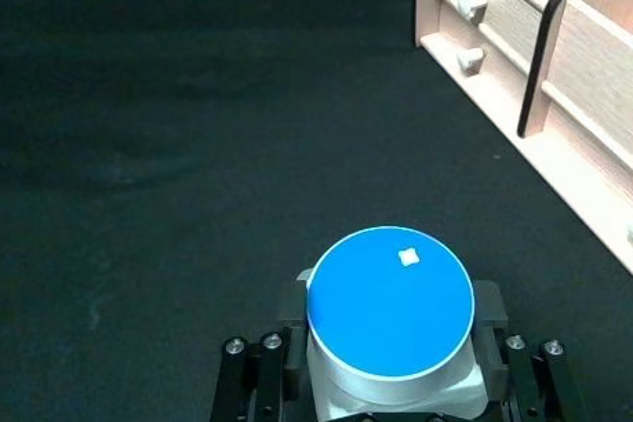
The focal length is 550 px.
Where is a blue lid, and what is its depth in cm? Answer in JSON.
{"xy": [390, 304], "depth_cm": 15.1}
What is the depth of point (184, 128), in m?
0.32
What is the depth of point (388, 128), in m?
0.31
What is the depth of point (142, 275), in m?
0.24
